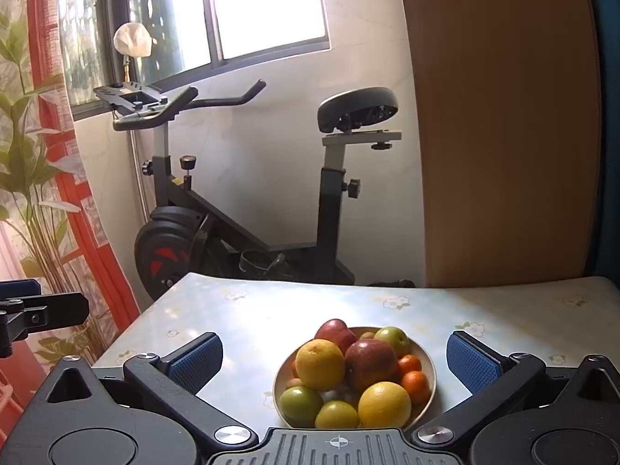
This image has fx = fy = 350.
**Question:** Check whether the yellow-green fruit at (x=318, y=362) measures more than 4 cm from side to side.
**Answer:** Yes

**Question:** How far away does the yellow-green fruit at (x=318, y=362) sit from the point where this was shot? Tell me briefly.
**Answer:** It's about 36.1 cm away.

**Question:** What distance separates the exercise bike at (x=188, y=235) from the camera? Tell me briefly.
**Answer:** 107.2 cm.

